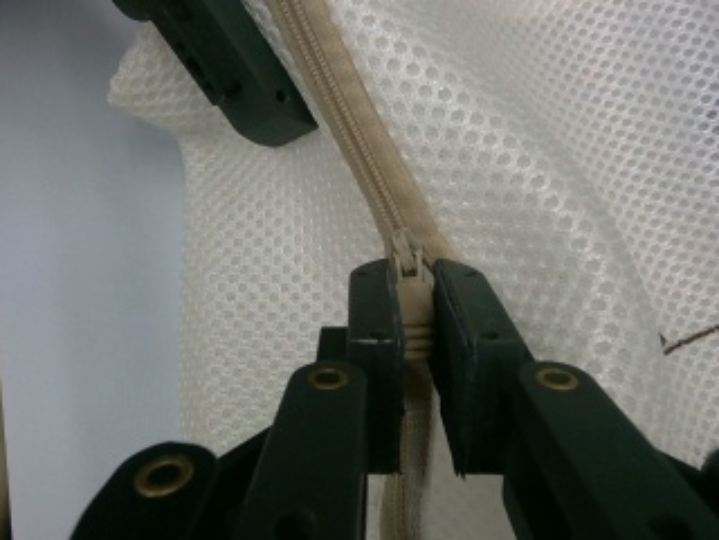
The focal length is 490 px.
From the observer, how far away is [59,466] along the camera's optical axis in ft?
0.471

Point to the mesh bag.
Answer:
[589, 169]

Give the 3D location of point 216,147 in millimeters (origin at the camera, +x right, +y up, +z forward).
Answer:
(-38, 33, 131)

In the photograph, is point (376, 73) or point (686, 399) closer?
point (376, 73)

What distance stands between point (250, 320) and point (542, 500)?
8.2cm

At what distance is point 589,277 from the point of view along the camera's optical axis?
90 millimetres

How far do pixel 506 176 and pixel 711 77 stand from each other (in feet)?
0.356

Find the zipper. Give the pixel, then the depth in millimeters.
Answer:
(338,106), 94 millimeters

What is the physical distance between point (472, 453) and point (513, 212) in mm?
45

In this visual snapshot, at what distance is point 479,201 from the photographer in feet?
0.311

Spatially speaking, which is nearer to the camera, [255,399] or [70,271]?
[255,399]

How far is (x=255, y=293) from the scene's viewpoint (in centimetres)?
12.4

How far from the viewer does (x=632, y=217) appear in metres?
0.151

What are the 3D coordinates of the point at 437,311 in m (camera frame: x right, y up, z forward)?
(0.014, -0.007, 0.087)

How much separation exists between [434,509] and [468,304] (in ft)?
0.158

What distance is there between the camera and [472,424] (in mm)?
73

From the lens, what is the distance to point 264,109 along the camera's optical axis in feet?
0.376

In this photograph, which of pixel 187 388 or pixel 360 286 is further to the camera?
pixel 187 388

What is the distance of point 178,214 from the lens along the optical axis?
16.2cm
